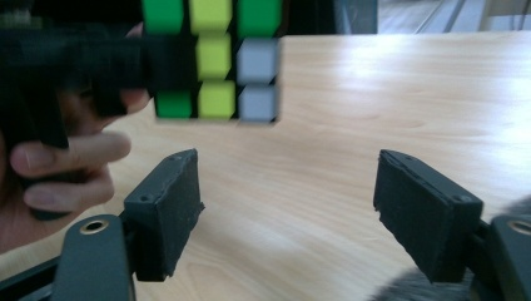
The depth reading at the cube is 116 millimetres.
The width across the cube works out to 14 millimetres.
